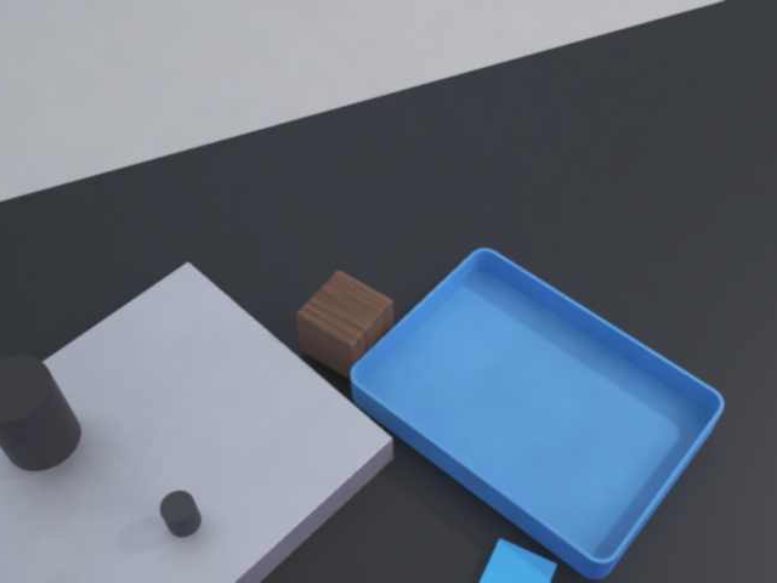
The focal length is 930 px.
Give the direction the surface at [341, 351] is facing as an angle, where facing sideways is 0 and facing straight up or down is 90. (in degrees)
0 degrees.
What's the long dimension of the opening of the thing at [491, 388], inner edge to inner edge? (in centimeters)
15.6 cm.
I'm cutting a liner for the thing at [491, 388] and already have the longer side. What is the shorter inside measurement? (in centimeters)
11.2 cm.
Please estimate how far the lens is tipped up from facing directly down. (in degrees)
37 degrees.
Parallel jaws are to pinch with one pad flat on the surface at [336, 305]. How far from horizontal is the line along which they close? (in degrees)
90 degrees.
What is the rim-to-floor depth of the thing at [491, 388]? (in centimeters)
1.9 cm.
